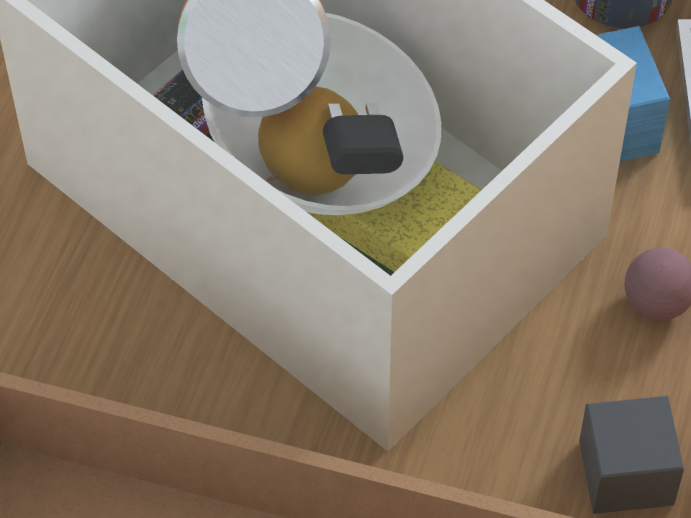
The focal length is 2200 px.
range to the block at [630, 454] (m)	1.21
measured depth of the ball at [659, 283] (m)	1.27
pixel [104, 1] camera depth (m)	1.31
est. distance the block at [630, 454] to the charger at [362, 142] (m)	0.23
